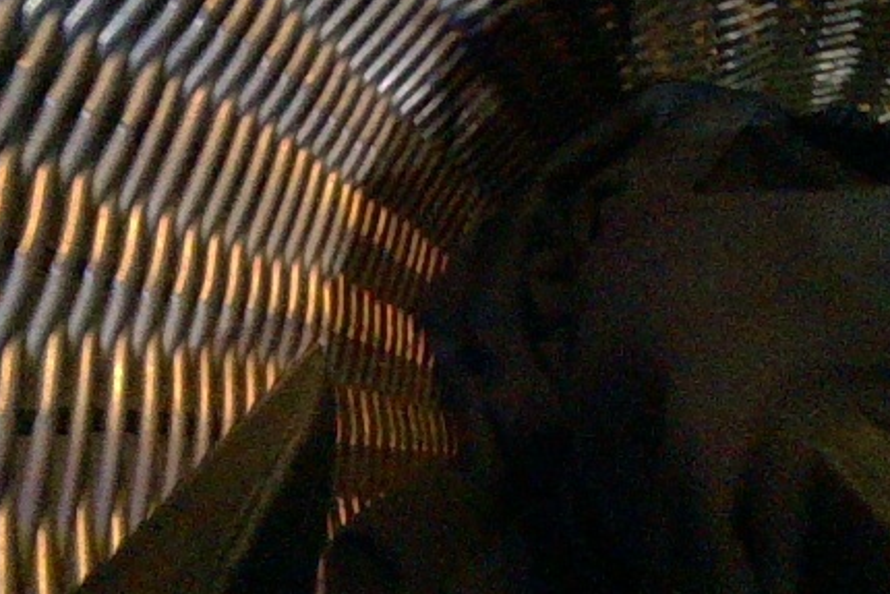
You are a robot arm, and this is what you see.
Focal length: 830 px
The end-effector-frame vertical offset from the gripper line to the woven basket near 98,83 comes out to 0.8cm up.
Relative to the gripper, the woven basket near 98,83 is on the left.
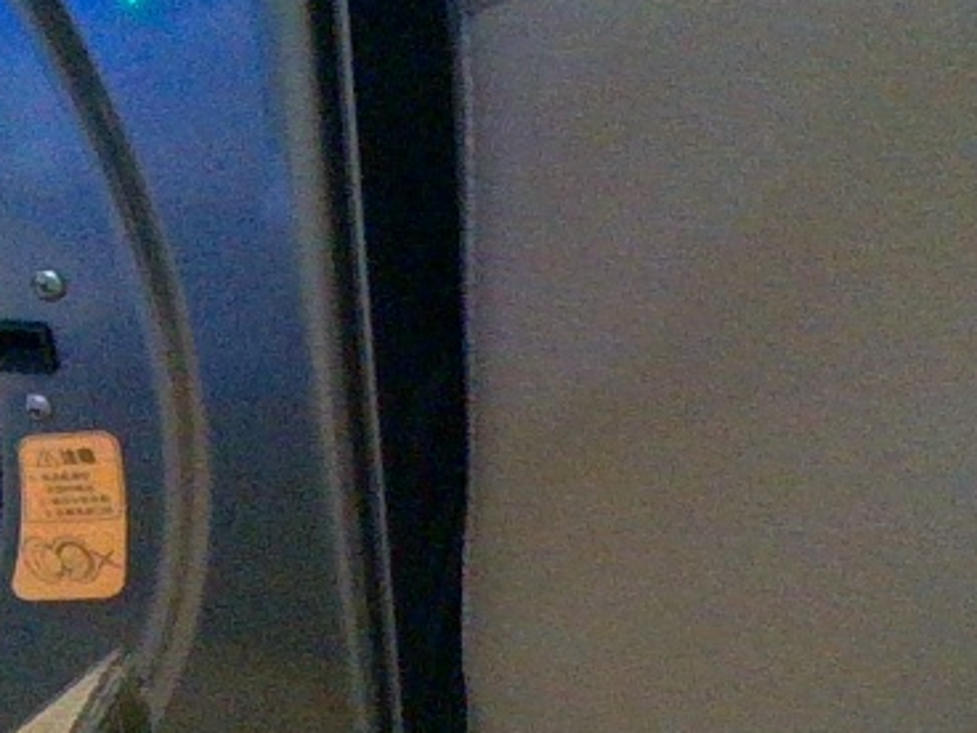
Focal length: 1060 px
Relative to the gripper, the orange sticker near 67,516 is on the left.
